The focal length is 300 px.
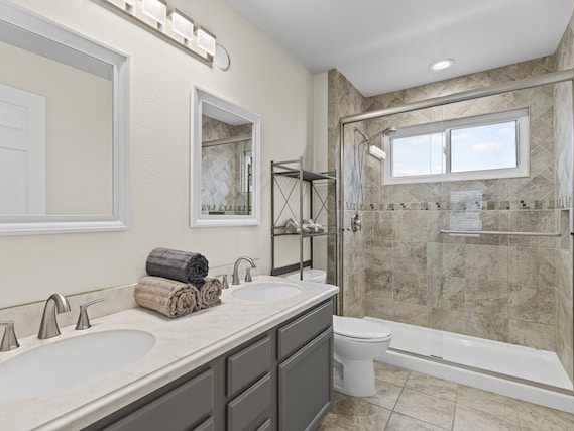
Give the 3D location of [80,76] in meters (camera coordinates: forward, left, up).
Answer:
(1.17, 0.83, 0.56)

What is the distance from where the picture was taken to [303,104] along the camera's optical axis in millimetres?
2679

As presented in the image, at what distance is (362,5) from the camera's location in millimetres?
1933

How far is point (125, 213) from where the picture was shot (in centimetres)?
128

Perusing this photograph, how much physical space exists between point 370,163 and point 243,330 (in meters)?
2.29

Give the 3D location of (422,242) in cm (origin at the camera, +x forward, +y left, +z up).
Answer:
(295, -128, -26)

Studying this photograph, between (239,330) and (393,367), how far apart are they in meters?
1.91

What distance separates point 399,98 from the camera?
127 inches

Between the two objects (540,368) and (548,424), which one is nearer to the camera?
(548,424)

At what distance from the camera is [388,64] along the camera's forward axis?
106 inches

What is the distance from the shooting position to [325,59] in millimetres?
2572

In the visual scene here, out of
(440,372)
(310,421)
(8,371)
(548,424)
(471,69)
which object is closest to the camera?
(8,371)

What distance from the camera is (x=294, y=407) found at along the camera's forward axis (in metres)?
1.40

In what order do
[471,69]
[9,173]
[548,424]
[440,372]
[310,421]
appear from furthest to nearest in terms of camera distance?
[471,69] > [440,372] > [548,424] > [310,421] > [9,173]

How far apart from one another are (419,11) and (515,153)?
4.77ft

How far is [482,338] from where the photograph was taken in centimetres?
273

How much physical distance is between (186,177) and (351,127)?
181 centimetres

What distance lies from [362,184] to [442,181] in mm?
690

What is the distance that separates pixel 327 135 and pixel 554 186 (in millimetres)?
1796

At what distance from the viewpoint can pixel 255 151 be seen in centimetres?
207

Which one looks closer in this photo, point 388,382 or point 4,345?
point 4,345

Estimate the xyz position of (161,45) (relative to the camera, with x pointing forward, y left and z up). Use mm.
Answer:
(1452, 613, 829)

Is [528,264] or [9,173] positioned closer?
[9,173]
